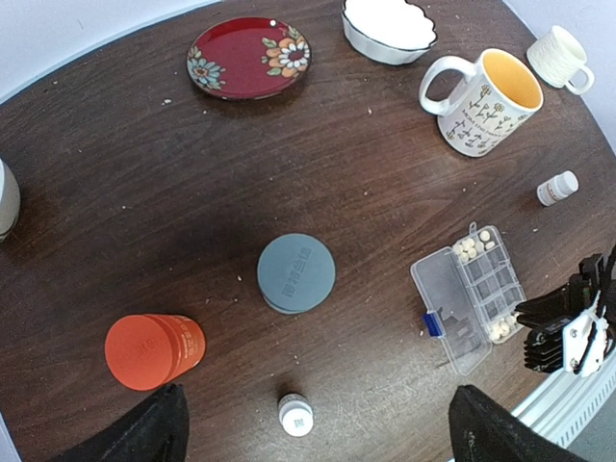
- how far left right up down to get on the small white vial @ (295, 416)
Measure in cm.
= 1.9 to the left / 14.3 down
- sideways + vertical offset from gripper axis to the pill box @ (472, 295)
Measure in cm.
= 16.8 to the right / 10.3 down
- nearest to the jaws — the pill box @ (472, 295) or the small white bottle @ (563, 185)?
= pill box
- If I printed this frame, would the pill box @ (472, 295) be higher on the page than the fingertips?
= yes
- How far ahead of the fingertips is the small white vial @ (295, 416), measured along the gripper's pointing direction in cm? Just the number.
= 9.6
